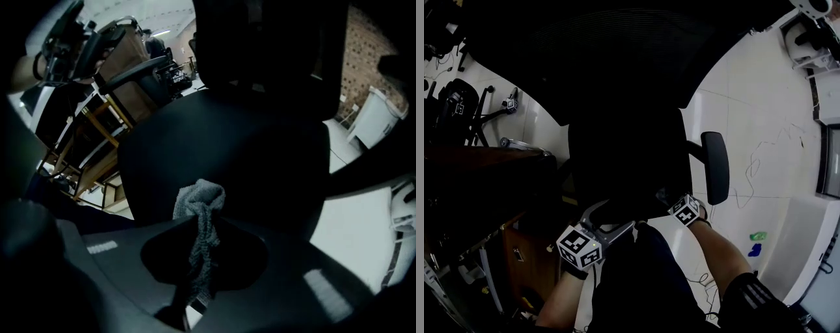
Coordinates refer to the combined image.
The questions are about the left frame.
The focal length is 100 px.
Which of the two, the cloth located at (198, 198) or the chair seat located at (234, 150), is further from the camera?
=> chair seat
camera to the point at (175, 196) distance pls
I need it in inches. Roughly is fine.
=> 6
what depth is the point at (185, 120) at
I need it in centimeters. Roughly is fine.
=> 23
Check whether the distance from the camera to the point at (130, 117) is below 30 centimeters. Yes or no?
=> no
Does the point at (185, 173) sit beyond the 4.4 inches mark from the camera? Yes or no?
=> yes
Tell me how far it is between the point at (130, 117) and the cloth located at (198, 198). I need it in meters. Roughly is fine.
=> 0.71
